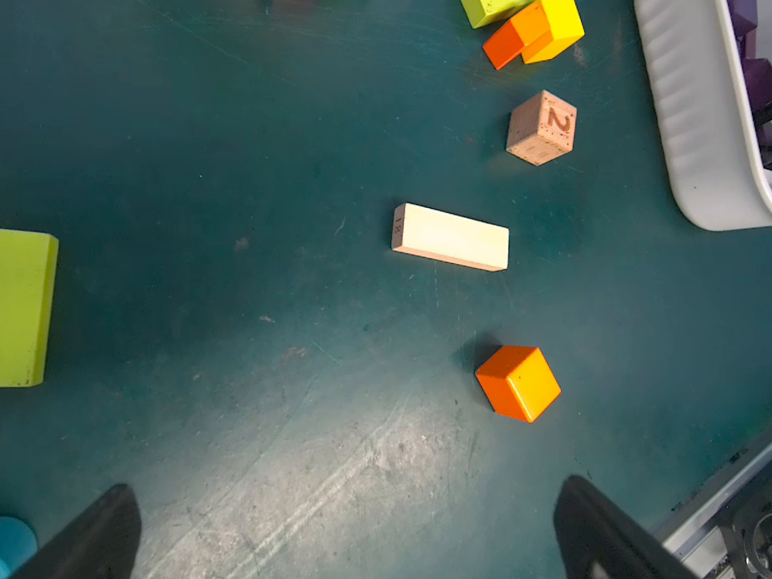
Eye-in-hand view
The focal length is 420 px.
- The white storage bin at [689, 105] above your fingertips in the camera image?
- Yes.
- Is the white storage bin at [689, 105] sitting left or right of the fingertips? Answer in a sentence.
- That's right.
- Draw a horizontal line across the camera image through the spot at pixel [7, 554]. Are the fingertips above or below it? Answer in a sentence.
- The fingertips appear above the spot at pixel [7, 554] in the camera image.
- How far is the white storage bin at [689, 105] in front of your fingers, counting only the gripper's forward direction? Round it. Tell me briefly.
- Something like 27 centimetres.
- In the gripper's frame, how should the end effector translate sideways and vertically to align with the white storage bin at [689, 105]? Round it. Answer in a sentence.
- Move the gripper 26 centimetres to the right and 4 centimetres up.
